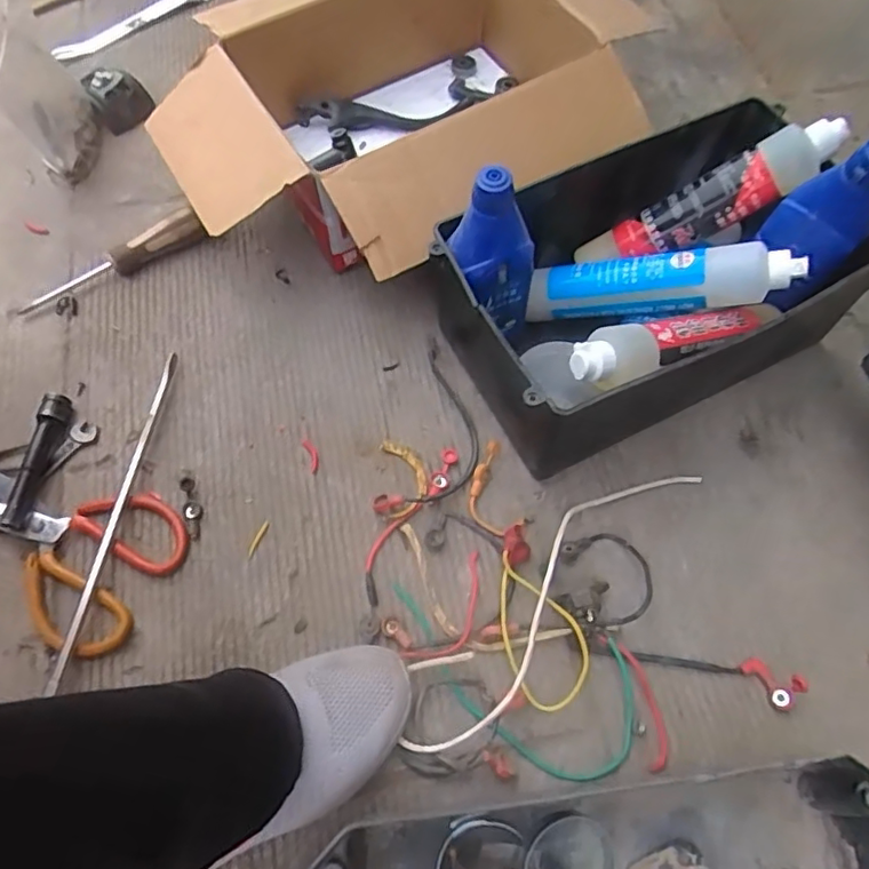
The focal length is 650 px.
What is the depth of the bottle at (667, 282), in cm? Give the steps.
Endpoints: (527, 302), (807, 265)
True span ≈ 25.4 cm
Span in pixels = √((807 - 527)² + (302 - 265)²) = 282 px
Distance from the camera = focal length · true span / span in pixels = 650 · 25.4 / 282 = 58.5 cm
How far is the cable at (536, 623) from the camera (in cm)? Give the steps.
Endpoints: (650, 481), (416, 754)
True span ≈ 29.5 cm
Span in pixels = √((650 - 416)² + (754 - 481)²) = 360 px
Distance from the camera = focal length · true span / span in pixels = 650 · 29.5 / 360 = 53.3 cm
